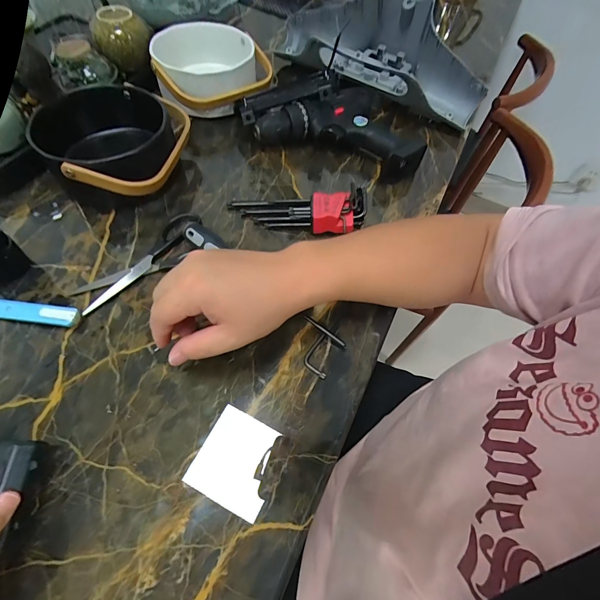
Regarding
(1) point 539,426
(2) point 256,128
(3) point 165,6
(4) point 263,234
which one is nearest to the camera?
(1) point 539,426

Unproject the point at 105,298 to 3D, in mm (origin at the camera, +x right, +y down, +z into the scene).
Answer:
(-203, -2, 342)

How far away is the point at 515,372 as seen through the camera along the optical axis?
25.7 centimetres

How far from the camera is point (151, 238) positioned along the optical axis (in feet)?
1.26

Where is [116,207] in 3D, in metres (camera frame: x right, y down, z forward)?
(-0.230, -0.116, 0.412)

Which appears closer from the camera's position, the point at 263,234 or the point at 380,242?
the point at 380,242

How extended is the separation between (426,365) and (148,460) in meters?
1.02

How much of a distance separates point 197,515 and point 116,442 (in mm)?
92

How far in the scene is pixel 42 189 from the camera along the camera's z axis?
41.1cm

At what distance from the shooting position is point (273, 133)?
450 millimetres

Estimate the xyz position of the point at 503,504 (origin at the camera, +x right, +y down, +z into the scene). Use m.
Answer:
(0.127, 0.128, 0.205)

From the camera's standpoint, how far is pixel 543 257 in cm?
27.8

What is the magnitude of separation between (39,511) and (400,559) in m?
0.27

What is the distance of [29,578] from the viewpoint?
233 mm

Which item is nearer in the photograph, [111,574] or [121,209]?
[111,574]

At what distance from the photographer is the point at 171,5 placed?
555mm

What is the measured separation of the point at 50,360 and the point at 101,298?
0.07m

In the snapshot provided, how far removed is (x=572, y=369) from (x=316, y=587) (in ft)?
1.21

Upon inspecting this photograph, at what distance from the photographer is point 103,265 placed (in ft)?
1.20

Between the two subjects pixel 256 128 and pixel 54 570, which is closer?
pixel 54 570

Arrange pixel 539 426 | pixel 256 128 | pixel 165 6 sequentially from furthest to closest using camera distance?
pixel 165 6 > pixel 256 128 > pixel 539 426

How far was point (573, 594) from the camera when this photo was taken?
143 millimetres

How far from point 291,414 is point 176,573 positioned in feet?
0.46
